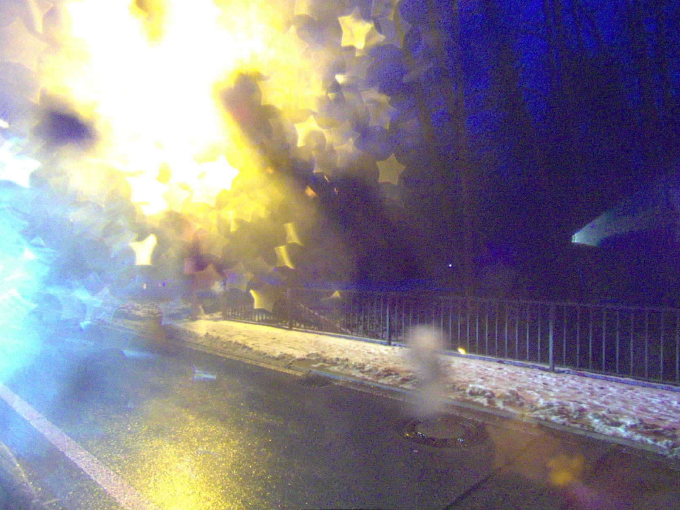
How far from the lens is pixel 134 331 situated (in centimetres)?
993

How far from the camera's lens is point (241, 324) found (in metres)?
10.4

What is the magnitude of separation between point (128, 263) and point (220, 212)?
38689mm

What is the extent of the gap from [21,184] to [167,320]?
42881 millimetres

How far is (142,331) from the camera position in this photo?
383 inches

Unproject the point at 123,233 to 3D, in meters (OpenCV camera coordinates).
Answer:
(-28.51, -2.77, 56.71)

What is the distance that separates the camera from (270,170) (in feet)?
50.5

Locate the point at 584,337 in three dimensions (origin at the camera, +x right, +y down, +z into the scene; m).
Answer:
(10.23, 3.35, 17.47)

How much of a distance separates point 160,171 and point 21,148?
3341 cm

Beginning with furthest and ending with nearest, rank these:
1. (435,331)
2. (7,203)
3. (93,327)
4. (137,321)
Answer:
(7,203)
(435,331)
(137,321)
(93,327)

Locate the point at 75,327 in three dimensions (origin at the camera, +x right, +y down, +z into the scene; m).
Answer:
(-6.51, 1.73, 10.68)

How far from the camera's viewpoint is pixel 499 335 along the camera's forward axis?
51.9 feet

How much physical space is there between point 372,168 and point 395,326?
9905mm

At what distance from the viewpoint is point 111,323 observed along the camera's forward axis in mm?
11151

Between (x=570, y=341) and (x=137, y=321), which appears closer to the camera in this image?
(x=137, y=321)

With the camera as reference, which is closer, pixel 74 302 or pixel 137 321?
pixel 137 321

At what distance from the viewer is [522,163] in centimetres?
2353

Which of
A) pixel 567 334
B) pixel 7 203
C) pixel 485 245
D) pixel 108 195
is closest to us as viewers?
pixel 485 245

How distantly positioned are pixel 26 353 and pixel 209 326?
3.74 metres

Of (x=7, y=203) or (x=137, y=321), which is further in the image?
(x=7, y=203)

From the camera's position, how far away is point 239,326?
34.0ft

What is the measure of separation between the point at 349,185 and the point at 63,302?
13.2 meters

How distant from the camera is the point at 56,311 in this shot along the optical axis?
14.4 m
